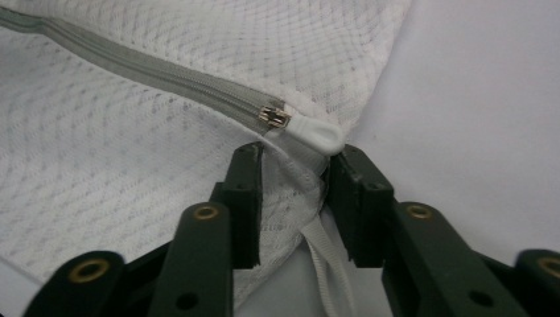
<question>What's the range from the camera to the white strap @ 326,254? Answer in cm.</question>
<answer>9.8 cm</answer>
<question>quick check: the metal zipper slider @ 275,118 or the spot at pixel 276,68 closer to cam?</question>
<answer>the metal zipper slider @ 275,118</answer>
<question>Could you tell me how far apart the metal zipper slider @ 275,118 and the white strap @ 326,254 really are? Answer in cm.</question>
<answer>5.1 cm</answer>
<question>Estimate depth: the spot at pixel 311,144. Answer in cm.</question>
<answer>9.8 cm</answer>
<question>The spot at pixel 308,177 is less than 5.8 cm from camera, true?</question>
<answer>no</answer>
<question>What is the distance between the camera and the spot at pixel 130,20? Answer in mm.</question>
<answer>151 mm</answer>
